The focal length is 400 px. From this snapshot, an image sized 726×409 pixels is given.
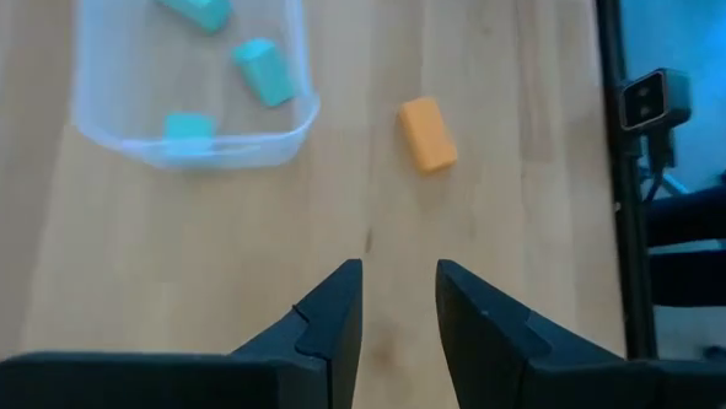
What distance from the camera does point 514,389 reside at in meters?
0.06

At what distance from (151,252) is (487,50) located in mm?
346

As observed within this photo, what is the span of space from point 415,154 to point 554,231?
0.480 ft

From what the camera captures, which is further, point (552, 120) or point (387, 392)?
point (552, 120)

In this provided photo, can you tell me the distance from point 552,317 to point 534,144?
15.9 centimetres

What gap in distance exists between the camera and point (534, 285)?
344mm

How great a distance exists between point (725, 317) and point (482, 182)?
1.57 m

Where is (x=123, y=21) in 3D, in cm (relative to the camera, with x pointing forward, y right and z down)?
(32.7, -19.7, -15.1)

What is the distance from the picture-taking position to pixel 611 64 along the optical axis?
0.41m

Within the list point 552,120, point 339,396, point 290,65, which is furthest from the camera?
point 552,120

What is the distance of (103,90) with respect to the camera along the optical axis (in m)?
0.31

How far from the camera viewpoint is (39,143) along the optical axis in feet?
0.96

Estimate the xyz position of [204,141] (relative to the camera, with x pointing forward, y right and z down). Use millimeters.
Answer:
(247, -98, -39)

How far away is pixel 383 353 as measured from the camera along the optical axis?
0.31 metres

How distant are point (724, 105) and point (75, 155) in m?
2.11

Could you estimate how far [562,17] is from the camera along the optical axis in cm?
41.6

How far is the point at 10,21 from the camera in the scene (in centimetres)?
30.9

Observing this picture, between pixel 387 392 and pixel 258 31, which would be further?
pixel 258 31

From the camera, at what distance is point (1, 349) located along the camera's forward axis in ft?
0.85

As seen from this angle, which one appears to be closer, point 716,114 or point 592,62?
point 592,62

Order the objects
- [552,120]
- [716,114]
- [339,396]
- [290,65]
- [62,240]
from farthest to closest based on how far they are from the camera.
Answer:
[716,114]
[552,120]
[290,65]
[62,240]
[339,396]

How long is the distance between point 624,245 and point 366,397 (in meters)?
0.28

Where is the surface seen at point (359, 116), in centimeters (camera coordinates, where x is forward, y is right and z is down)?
(34.7, -0.3, -7.7)
